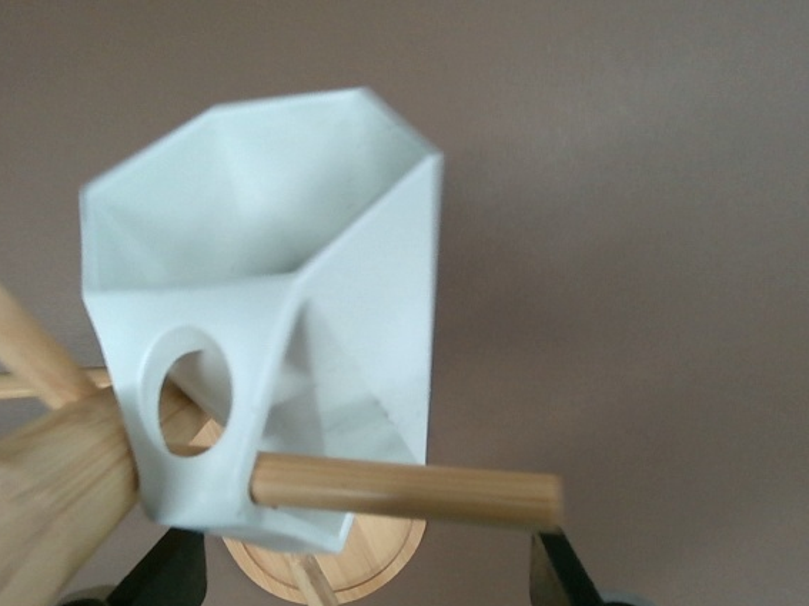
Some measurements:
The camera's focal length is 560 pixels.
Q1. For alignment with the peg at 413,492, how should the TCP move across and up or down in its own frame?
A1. 1.2 cm to the right, 4.4 cm up

